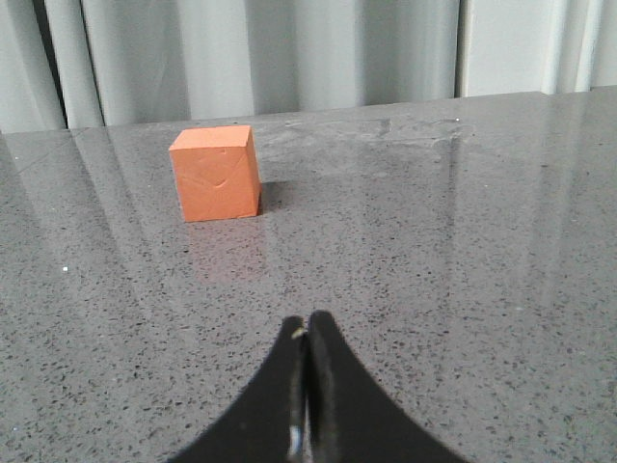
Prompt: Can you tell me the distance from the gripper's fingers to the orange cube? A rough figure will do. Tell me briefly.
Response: 27cm, roughly.

